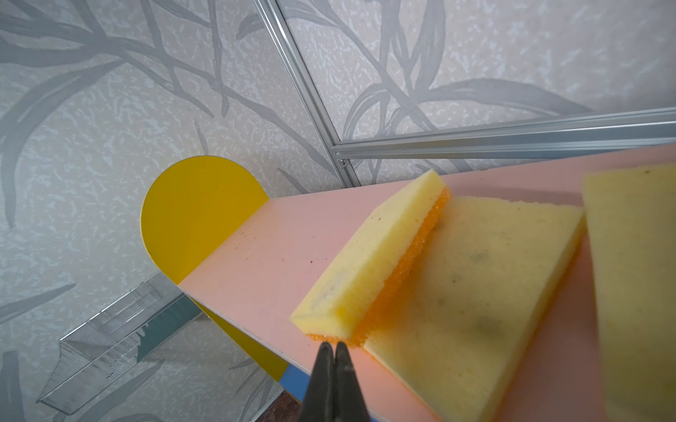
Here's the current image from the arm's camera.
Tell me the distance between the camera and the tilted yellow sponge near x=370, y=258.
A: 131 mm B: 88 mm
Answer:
A
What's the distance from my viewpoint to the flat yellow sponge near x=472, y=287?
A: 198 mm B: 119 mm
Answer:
B
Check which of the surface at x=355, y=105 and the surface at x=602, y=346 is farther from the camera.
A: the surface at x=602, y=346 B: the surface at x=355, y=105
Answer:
B
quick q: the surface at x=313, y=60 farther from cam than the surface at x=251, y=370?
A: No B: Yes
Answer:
A
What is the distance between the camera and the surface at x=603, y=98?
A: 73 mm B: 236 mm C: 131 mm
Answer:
B
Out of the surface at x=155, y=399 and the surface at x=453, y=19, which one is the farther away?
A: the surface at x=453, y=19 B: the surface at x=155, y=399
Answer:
B
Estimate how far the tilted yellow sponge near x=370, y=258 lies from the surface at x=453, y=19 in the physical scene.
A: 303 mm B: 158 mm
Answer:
A
